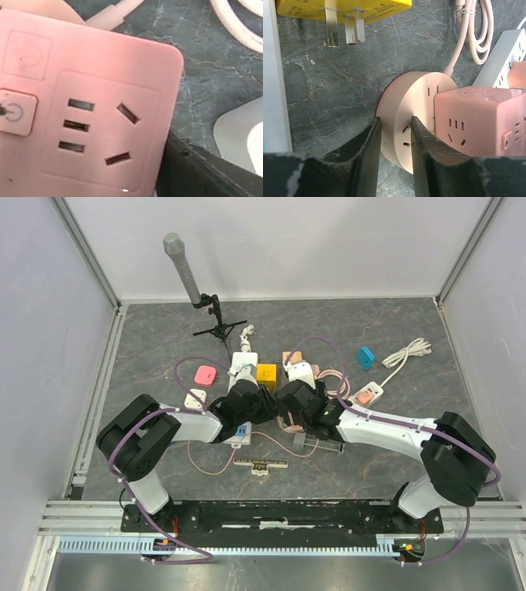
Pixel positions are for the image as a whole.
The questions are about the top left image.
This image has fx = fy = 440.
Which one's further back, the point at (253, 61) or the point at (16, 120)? The point at (253, 61)
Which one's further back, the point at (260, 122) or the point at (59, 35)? The point at (260, 122)
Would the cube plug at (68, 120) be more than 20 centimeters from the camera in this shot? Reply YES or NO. NO
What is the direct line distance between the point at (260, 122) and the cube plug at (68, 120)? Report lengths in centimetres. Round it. 12 centimeters
